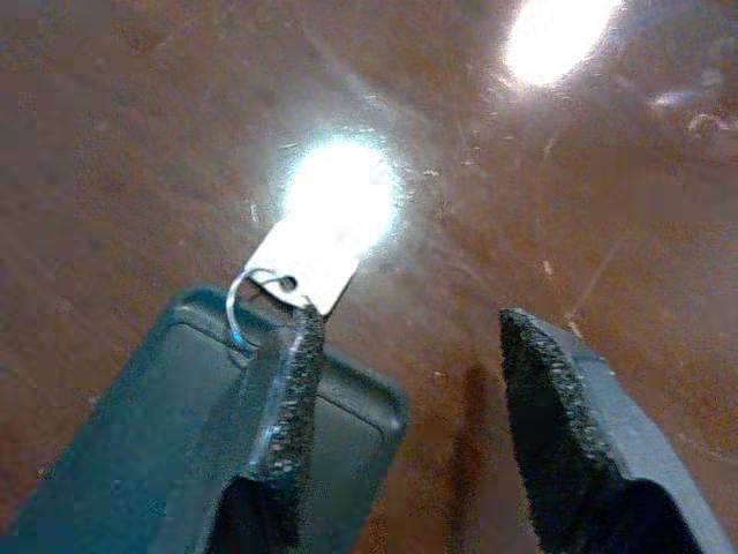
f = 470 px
Tell me how far into the scene point (727,350) sits, measured from the camera.
A. 20 inches
B. 5 inches
C. 10 inches
D. 42 inches
Answer: B. 5 inches
the depth at point (104,361)?
A. 4 inches
B. 8 inches
Answer: A. 4 inches
Point (414,513) is how far from the camera?
A. 8 inches
B. 4 inches
Answer: B. 4 inches
Point (61,485) is it farther from camera than point (292,193)?
A. No
B. Yes
Answer: A. No
Say how far point (727,350) is from point (104,361).
A. 6 inches
B. 4 inches
C. 11 inches
Answer: A. 6 inches
closer one? point (413,151) / point (385,382)
A. point (385,382)
B. point (413,151)
Answer: A. point (385,382)
